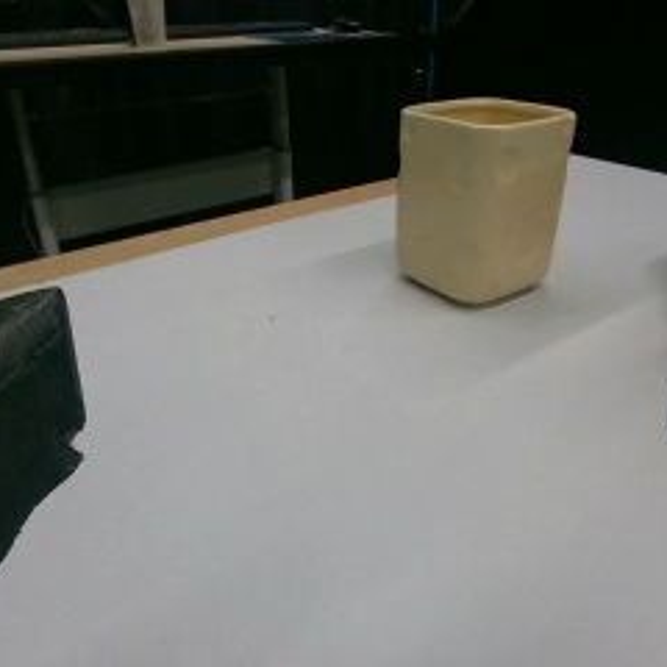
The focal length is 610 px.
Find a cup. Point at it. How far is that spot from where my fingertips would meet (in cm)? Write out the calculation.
Where the fingertips would meet: pixel (387, 344), depth ~ 11.2 cm
Cup: pixel (482, 145), depth ~ 32.2 cm
Forward = object depth - fingertip depth = 32.2 - 11.2 = 21.0 cm
Right of the fingertips ~ 7.0 cm
Down from the fingertips ~ -10.3 cm
Distance = sqrt(forward**2 + right**2 + down**2) = sqrt(21.0**2 + 7.0**2 + (-10.3)**2) = 24.4 cm
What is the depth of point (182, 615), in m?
0.192
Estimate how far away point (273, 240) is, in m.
0.493
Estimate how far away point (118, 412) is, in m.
0.287
